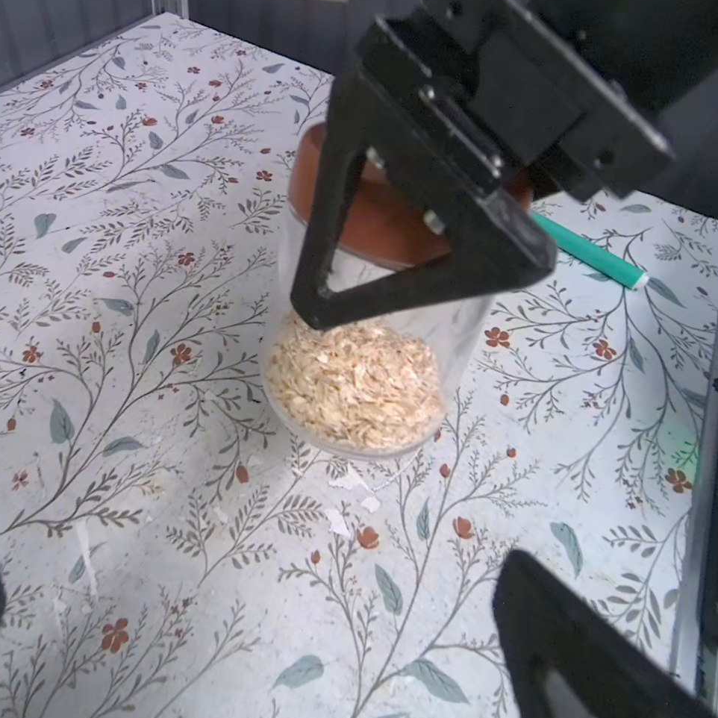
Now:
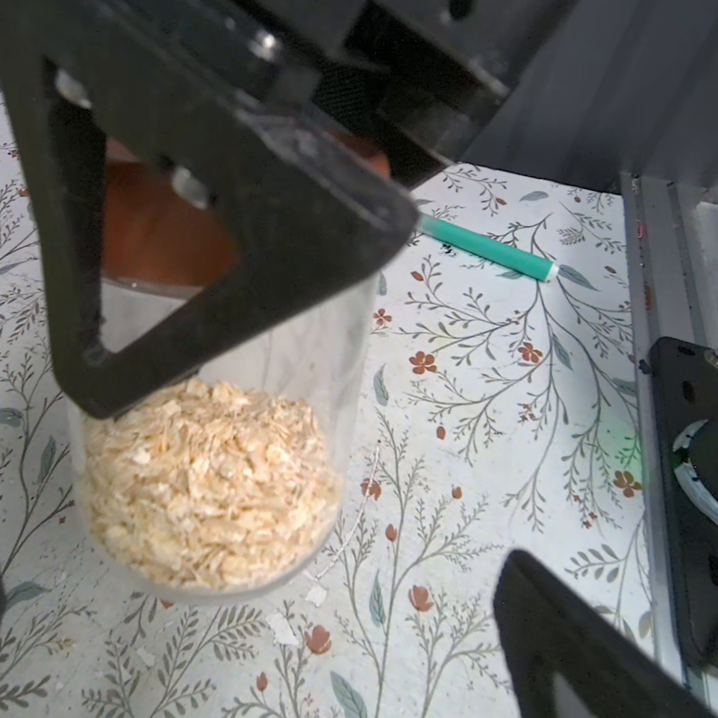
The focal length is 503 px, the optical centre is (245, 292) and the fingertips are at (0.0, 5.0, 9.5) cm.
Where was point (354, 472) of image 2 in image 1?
[448, 402]
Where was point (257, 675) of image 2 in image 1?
[312, 551]
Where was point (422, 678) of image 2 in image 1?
[455, 589]
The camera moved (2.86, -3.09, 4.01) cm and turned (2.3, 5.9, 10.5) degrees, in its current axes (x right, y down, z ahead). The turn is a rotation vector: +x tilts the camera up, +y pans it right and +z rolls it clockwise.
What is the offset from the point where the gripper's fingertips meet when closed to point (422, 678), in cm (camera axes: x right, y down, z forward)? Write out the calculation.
Match in image 1: (455, 589)
Lens distortion: small
With the camera's turn undone = (455, 589) rotated by (-2.3, -5.9, -10.5) degrees = (451, 565)
Shift in y = 565 - 678 = -113 px
Pixels from centre = 565 - 292 = 273 px
Depth = (focal length * move down - pixels from centre * move ahead) / shift = (503 * (-3.09) - 273 * 4.01) / (-113) = (-1554.27 - 1094.73) / (-113) = -2649 / (-113) = 23.4 cm
Right of the camera ~ 8.3 cm
Down from the camera ~ 16.9 cm
From the fingertips = (right, down, depth) - fingertips = (8.3, 16.9, 23.4) - (0.0, 5.0, 9.5) = (8.3, 11.9, 13.9) cm
If I closed now, would that point be between the fingertips? no
